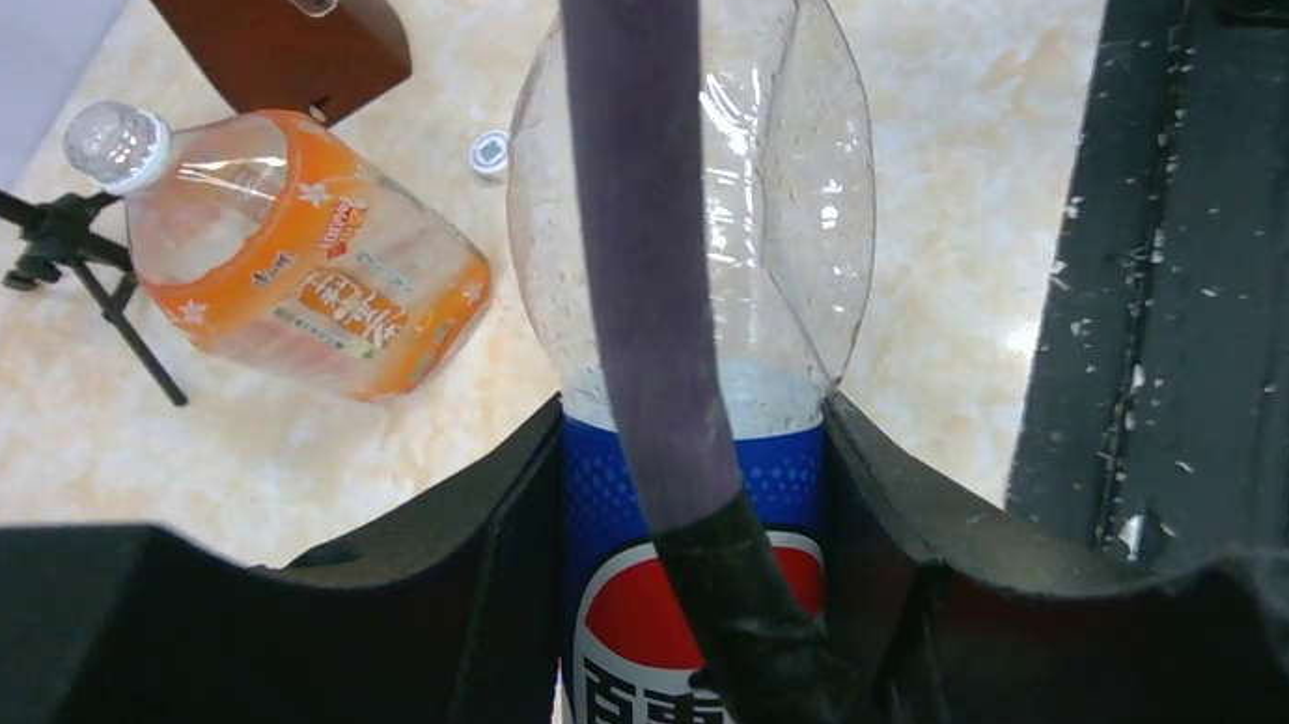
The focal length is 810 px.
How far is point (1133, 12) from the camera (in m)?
0.416
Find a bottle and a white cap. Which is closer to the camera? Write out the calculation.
Bottle: at (306, 271), depth ≈ 32.5 cm
White cap: at (487, 153), depth ≈ 47.4 cm
Comparison: 32.5 < 47.4
Closer: bottle
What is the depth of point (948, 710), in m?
0.068
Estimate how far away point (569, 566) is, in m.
0.113
